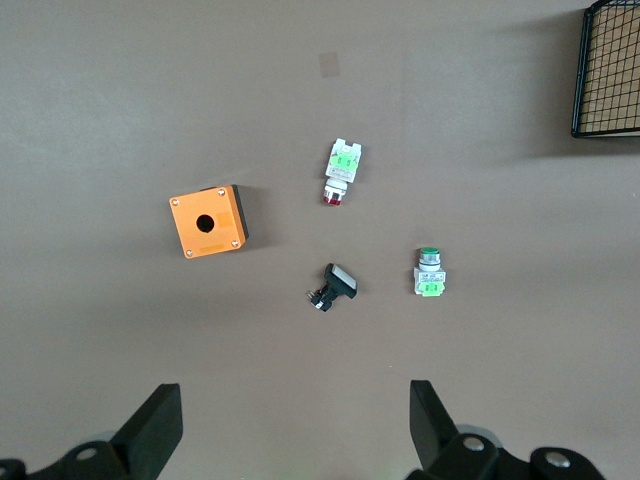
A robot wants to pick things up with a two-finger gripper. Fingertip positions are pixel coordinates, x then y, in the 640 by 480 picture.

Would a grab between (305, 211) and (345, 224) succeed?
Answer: No

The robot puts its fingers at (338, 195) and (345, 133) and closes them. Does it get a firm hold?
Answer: No

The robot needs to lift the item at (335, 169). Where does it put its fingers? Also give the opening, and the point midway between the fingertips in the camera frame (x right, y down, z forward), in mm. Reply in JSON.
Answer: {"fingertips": [[319, 166], [360, 178]], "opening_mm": 57, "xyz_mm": [22, -95, 514]}

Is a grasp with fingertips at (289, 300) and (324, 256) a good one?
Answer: No

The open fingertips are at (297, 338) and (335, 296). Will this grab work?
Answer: No

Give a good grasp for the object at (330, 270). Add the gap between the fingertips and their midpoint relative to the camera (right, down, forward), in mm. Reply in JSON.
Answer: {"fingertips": [[309, 282], [362, 292]], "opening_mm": 76, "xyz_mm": [18, 61, 546]}

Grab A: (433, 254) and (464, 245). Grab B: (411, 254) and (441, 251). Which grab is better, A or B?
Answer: B

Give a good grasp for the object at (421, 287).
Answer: [[405, 270], [447, 269]]

